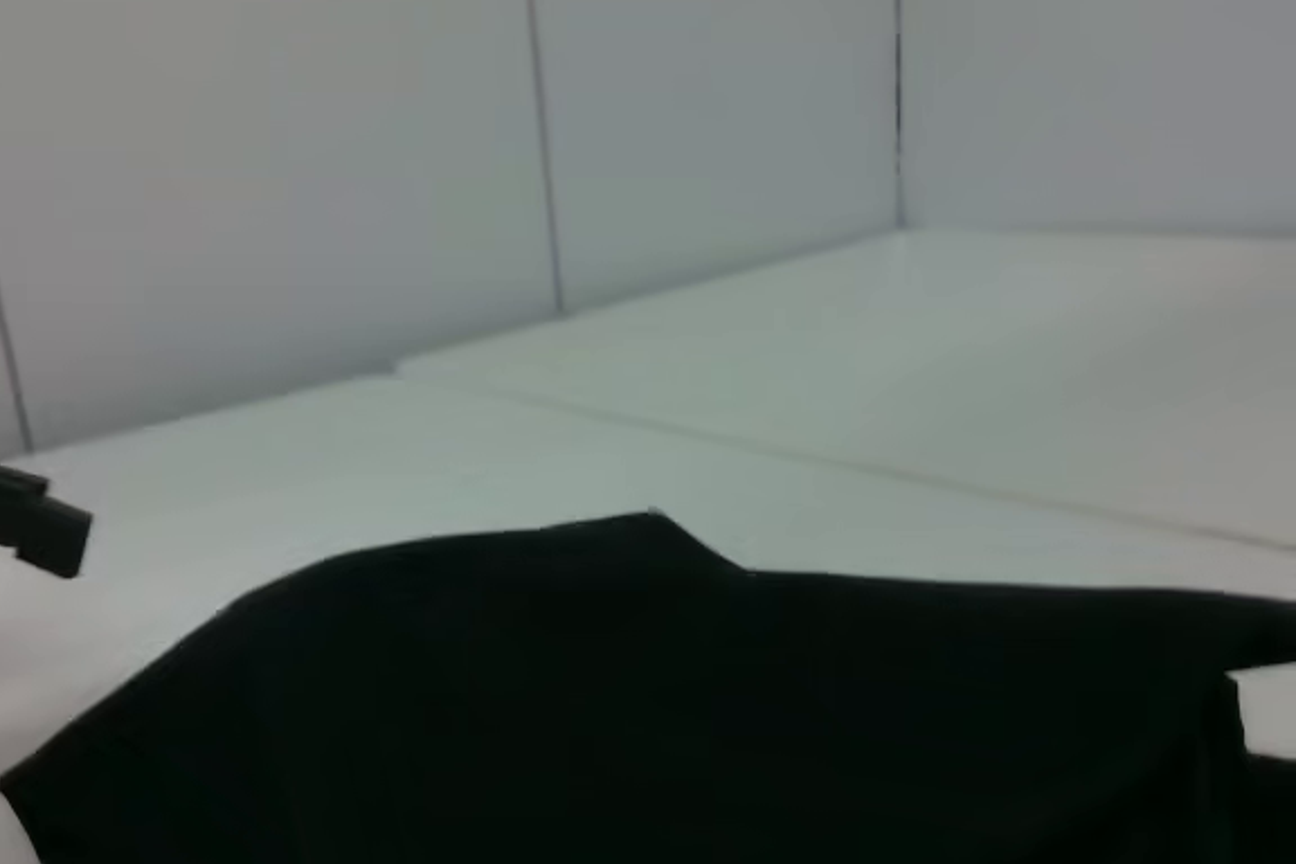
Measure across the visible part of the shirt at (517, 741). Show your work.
Real size ≈ 32.2 cm
Endpoints: (50, 741), (1243, 741)
Size in pixels = 1243 - 50 = 1193 px
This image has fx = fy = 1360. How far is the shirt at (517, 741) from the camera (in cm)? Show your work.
Depth = focal length · real size / size in pixels = 1360 · 32.2 / 1193 = 36.7 cm
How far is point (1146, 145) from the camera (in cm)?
108.9
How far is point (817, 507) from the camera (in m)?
0.56
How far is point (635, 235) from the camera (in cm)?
107.8
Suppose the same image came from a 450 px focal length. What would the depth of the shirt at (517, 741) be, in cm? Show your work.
Depth = focal length · real size / size in pixels = 450 · 32.2 / 1193 = 12.1 cm
